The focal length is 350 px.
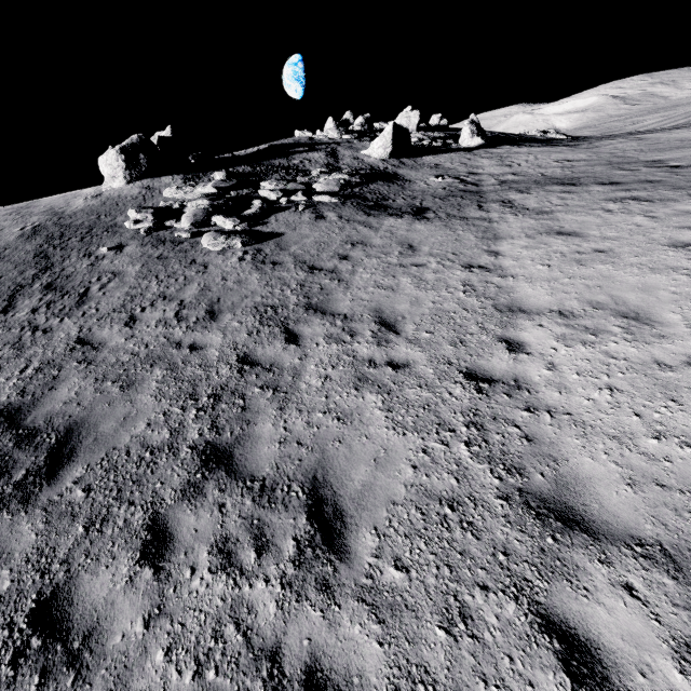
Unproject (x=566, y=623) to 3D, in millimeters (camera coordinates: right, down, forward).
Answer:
(1821, 2293, 2850)

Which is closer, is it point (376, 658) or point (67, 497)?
point (376, 658)

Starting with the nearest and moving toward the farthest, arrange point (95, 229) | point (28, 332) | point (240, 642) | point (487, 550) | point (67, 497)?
point (240, 642)
point (487, 550)
point (67, 497)
point (28, 332)
point (95, 229)

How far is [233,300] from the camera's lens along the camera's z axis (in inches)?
340

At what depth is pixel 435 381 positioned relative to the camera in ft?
18.0

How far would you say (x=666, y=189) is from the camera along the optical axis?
10195mm

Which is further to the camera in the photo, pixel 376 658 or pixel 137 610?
pixel 137 610

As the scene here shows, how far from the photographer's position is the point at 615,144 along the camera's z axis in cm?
2058

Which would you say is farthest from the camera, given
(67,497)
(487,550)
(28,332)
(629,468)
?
(28,332)

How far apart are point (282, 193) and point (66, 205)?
11.1 metres

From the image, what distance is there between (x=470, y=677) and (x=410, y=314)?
5569 millimetres

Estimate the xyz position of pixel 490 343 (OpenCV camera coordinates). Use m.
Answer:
(2.53, -0.03, 6.02)

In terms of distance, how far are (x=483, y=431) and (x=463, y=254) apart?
6093 millimetres

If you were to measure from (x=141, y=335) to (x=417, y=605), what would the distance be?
7.41 m

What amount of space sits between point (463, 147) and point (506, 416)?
28422mm

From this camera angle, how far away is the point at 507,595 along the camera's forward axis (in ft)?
10.1

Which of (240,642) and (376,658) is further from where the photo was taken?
(240,642)

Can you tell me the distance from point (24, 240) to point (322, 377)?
47.8 ft

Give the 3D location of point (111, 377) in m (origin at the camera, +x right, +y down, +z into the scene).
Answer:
(-4.46, 0.61, 6.59)

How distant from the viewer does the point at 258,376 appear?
624cm

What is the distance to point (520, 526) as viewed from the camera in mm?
3520

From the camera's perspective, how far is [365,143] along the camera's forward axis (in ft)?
86.5

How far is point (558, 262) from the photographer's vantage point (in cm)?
784
